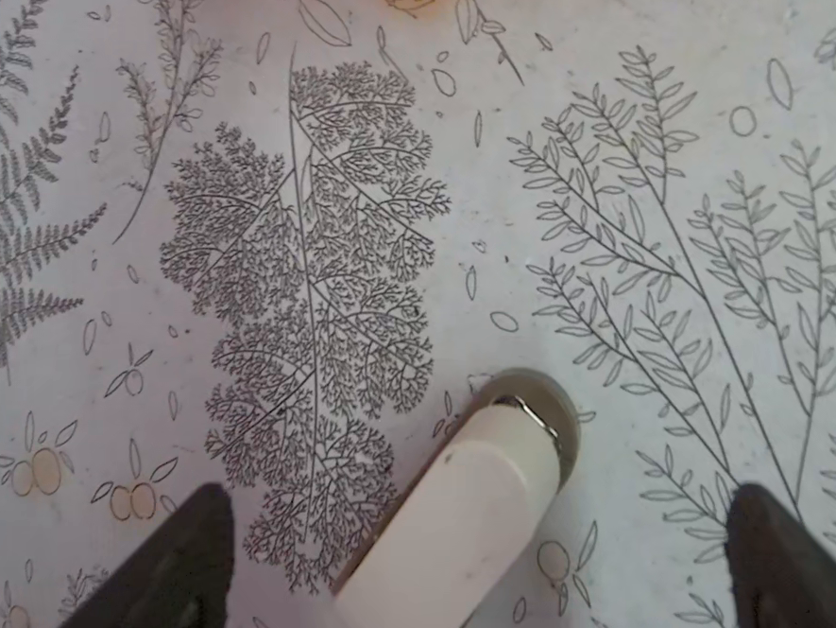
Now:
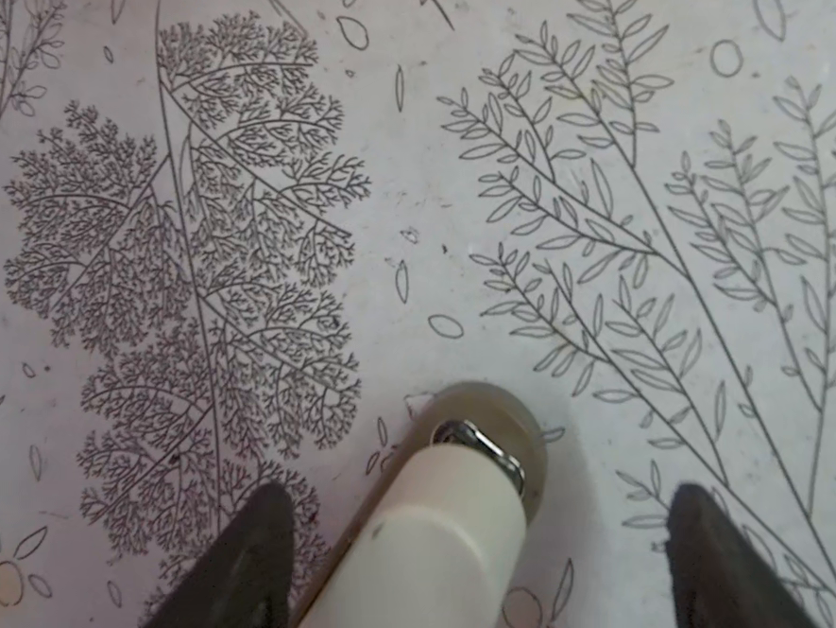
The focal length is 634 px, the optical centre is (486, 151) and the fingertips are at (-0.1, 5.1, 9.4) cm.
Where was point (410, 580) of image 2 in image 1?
[472, 496]
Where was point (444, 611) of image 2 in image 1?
[494, 525]
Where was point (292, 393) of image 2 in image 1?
[378, 366]
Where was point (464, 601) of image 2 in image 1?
[510, 519]
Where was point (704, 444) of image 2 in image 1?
[710, 434]
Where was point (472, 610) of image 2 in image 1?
[516, 526]
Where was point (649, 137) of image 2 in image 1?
[677, 180]
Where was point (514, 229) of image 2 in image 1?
[563, 247]
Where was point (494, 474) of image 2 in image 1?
[541, 434]
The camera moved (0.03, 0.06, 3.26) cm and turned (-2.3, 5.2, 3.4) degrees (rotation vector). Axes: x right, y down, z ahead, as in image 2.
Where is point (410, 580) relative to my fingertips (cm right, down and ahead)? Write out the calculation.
Same point in image 1: (472, 496)
Lens distortion: small
Corrected for the turn = (472, 496) rotated by (2.3, -5.2, -3.4) degrees = (435, 467)
Disparity in y = 467 - 580 = -113 px
Pixels from centre = 467 - 151 = 316 px
Depth = (focal length · move down - pixels from centre · move ahead) / disparity = (634 · 0.06 - 316 · 3.26) / (-113) = (38.04 - 1030.16) / (-113) = -992.12 / (-113) = 8.8 cm
Right of the camera ≈ -1.0 cm
Down from the camera ≈ 5.5 cm
From the fingertips = (right, down, depth) - fingertips = (-1.0, 5.5, 8.8) - (-0.1, 5.1, 9.4) = (-0.9, 0.4, -0.6) cm
Would closing now pinch that exact spot? yes
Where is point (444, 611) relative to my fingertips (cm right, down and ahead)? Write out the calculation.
Same point in image 1: (494, 525)
Lens distortion: small
Corrected for the turn = (494, 525) rotated by (2.3, -5.2, -3.4) degrees = (458, 493)
Disparity in y = 493 - 611 = -118 px
Pixels from centre = 493 - 151 = 342 px
Depth = (focal length · move down - pixels from centre · move ahead) / disparity = (634 · 0.06 - 342 · 3.26) / (-118) = (38.04 - 1114.92) / (-118) = -1076.88 / (-118) = 9.1 cm
Right of the camera ≈ -0.6 cm
Down from the camera ≈ 6.1 cm
From the fingertips = (right, down, depth) - fingertips = (-0.6, 6.1, 9.1) - (-0.1, 5.1, 9.4) = (-0.5, 1.0, -0.3) cm
Would closing now pinch that exact spot? yes
